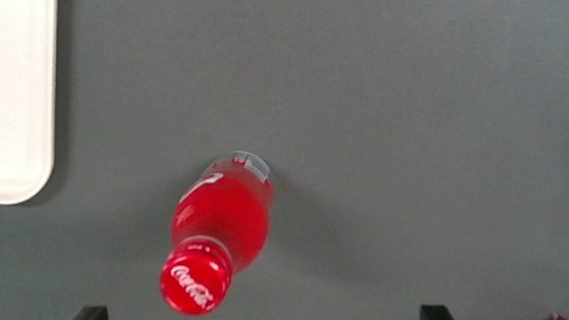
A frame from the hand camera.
In this frame, does nudging the bottle at pixel (215, 237) right put more distance between it and the gripper? nope
would the gripper's fingertips end up beyond the bottle at pixel (215, 237) after going 42 millimetres forward? nope
